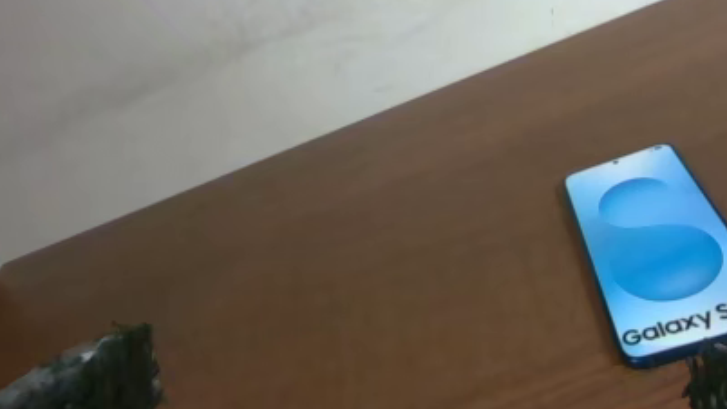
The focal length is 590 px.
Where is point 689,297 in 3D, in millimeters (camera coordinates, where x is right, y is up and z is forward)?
(157, -45, 269)

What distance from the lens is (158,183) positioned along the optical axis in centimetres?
68.9

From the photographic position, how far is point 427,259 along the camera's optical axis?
1.301 feet

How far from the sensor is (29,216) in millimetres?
719

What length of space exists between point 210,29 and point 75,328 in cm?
29.8

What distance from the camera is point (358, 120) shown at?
63.6 centimetres

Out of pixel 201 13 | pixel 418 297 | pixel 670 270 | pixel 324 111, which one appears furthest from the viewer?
pixel 324 111

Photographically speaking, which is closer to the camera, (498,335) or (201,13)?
(498,335)

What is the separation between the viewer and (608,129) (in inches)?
16.48

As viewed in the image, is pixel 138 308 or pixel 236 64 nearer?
pixel 138 308

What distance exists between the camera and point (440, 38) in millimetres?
584

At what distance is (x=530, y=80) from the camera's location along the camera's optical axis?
53.6 centimetres

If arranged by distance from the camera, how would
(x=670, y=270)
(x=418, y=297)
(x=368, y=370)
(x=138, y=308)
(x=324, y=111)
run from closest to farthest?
(x=670, y=270) → (x=368, y=370) → (x=418, y=297) → (x=138, y=308) → (x=324, y=111)

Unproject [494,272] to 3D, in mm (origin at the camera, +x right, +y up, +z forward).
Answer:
(81, -41, 357)

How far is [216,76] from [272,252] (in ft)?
0.728

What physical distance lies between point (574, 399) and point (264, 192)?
1.287ft

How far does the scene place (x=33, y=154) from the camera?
0.677m

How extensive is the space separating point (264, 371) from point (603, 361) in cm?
20.7

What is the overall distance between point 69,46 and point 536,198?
0.486 m

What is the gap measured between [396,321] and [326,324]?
0.171 feet

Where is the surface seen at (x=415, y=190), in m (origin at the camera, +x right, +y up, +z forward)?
(0.042, 0.011, 0.473)

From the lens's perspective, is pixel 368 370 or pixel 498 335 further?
pixel 368 370

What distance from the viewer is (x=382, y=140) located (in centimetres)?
57.0
